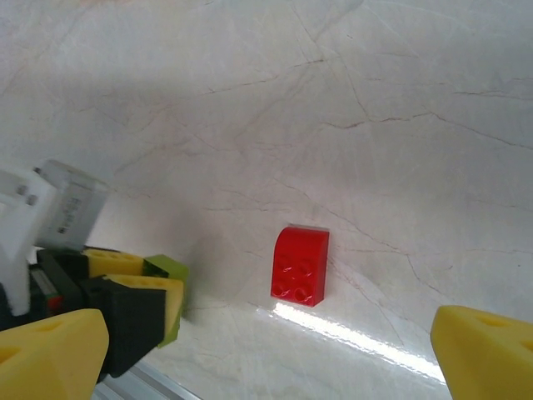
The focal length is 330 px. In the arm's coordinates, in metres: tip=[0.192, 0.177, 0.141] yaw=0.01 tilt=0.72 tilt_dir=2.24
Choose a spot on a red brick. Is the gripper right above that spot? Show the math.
Red brick: pixel (301, 266)
Spot straight below the gripper: (365, 270)
Gap right in the image ≈ -0.037 m
Gap up in the image ≈ 0.002 m
Image right, in the arm's axes = (cos(yaw), sin(yaw)) = (cos(0.01), sin(0.01)) = (1.000, 0.010)
Image up, in the arm's axes = (-sin(yaw), cos(yaw)) = (-0.010, 1.000)
Move = gap right × image right + gap up × image up = -0.037 × (1.000, 0.010) + 0.002 × (-0.010, 1.000) = (-0.037, 0.002) m
Goal = tip + move = (0.192, 0.177) + (-0.037, 0.002) = (0.155, 0.179) m
Length of the move = √((-0.037)² + 0.002²) = 0.037 m
Lined up (within 0.02 m)? 0.037 ≥ 0.02, so no
